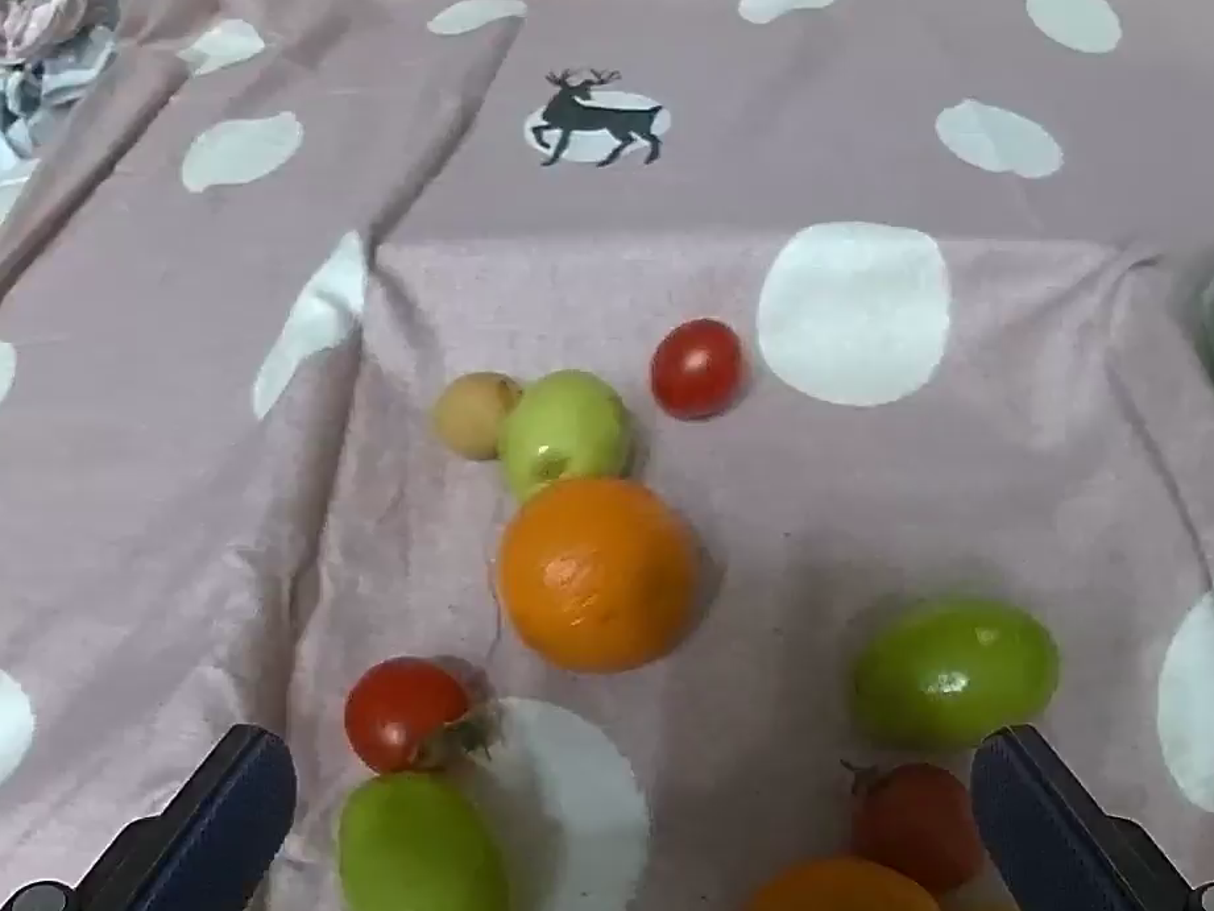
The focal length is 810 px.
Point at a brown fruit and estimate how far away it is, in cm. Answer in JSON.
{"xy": [471, 411], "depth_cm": 22.8}
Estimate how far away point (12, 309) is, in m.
0.299
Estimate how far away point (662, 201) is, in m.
0.308
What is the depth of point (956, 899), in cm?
15.9
